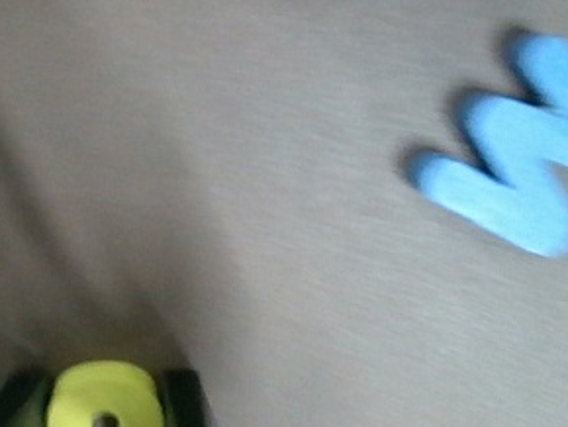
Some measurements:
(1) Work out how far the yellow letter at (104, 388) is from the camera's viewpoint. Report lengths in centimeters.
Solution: 14.4 cm
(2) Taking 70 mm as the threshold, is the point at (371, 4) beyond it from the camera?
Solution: Yes
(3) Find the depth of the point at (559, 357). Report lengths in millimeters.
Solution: 176 mm
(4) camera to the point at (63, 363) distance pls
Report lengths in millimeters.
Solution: 153 mm
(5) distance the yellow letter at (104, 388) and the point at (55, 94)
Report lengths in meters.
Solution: 0.056 m
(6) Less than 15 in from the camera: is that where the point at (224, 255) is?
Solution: Yes
